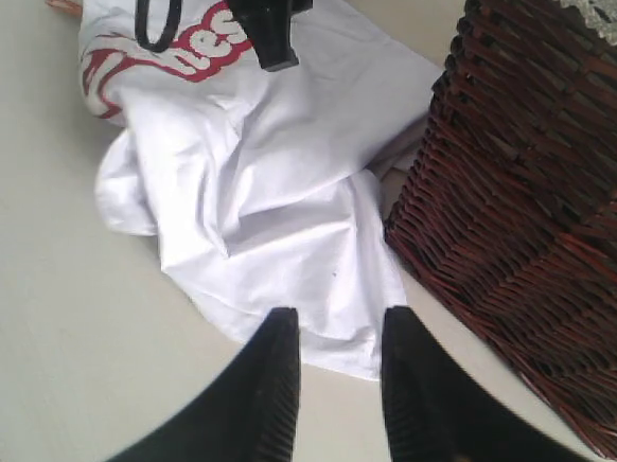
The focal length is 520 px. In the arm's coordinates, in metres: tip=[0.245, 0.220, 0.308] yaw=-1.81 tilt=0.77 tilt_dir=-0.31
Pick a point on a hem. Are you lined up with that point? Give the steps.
Hem: at (319, 332)
Going straight down, the gripper lands at: (299, 404)
Offset right in the image ≈ 0.015 m
Offset up in the image ≈ 0.057 m
Image right, in the arm's axes = (cos(yaw), sin(yaw)) = (cos(-1.81), sin(-1.81)) = (-0.237, -0.972)
Image up, in the arm's axes = (-sin(yaw), cos(yaw)) = (0.972, -0.237)
Move = offset right × image right + offset up × image up = 0.015 × (-0.237, -0.972) + 0.057 × (0.972, -0.237) = (0.052, -0.028) m
Goal = tip + move = (0.245, 0.220) + (0.052, -0.028) = (0.297, 0.192) m
Distance to move = √(0.052² + (-0.028)²) = 0.059 m
Lined up (within 0.02 m)? 0.059 ≥ 0.02, so no
